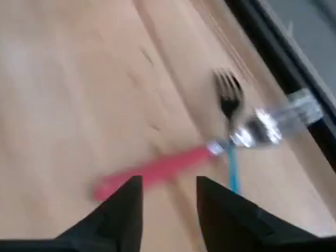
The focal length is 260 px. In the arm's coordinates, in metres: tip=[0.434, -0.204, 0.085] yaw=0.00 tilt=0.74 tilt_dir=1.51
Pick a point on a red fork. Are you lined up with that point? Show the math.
Red fork: pixel (163, 168)
Going straight down, the gripper lands at: (153, 211)
Offset right in the picture: about 0.007 m
Offset up in the picture: about 0.032 m
Picture right, in the arm's axes = (cos(yaw), sin(yaw)) = (cos(0.00), sin(0.00)) = (1.000, 0.000)
Picture up, in the arm's axes = (-sin(yaw), cos(yaw)) = (0.000, 1.000)
Move = offset right * picture right + offset up * picture up = 0.007 * (1.000, 0.000) + 0.032 * (0.000, 1.000) = (0.007, 0.032) m
Goal = tip + move = (0.434, -0.204) + (0.007, 0.032) = (0.441, -0.172) m
Distance to move = sqrt(0.007^2 + 0.032^2) = 0.033 m
Lined up (within 0.02 m)? 0.033 >= 0.02, so no
